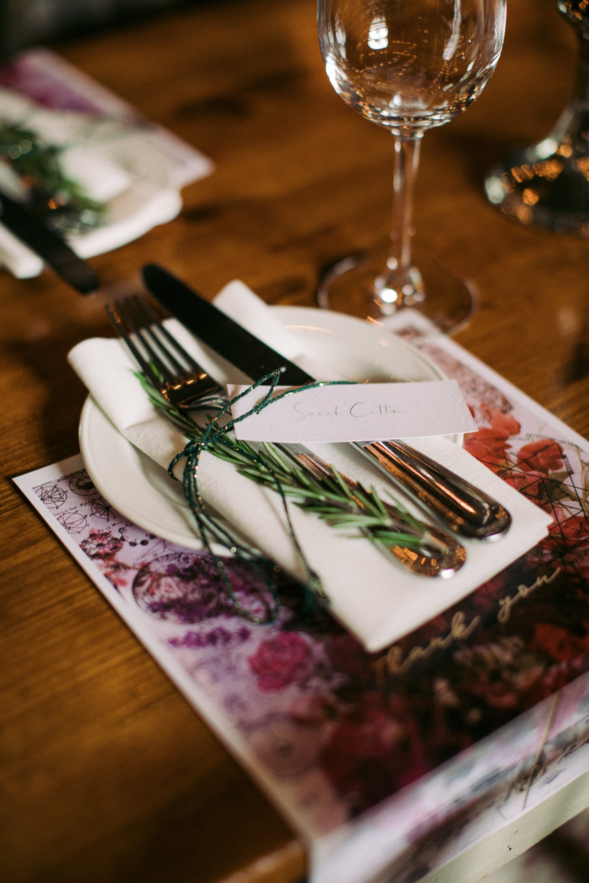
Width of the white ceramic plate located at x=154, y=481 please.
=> approx. 145 mm
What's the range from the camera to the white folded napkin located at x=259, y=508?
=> approx. 429 mm
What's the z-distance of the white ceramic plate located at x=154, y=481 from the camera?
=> approx. 460 mm
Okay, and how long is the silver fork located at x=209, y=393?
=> approx. 202 mm
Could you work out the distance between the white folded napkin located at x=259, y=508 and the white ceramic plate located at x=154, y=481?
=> approx. 57 mm
